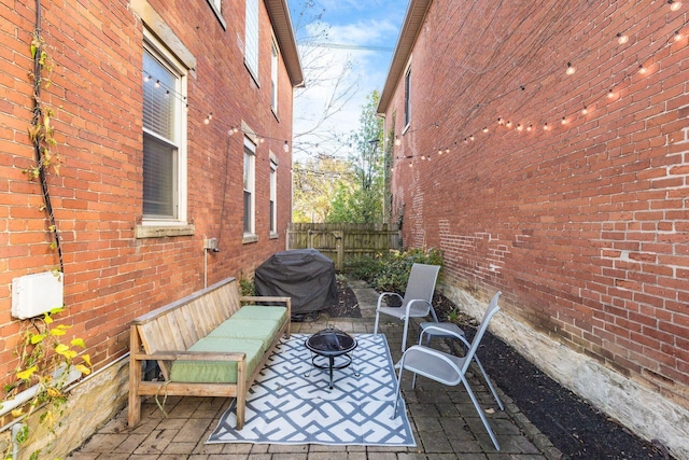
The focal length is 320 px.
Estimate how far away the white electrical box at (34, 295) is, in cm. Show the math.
Edges: (11, 295), (63, 295)
Physical span ≈ 29.8 cm
Span in the image = 63 − 11 = 52 px
Depth = focal length × physical span / span in the image = 320 × 29.8 / 52 = 183.4 cm
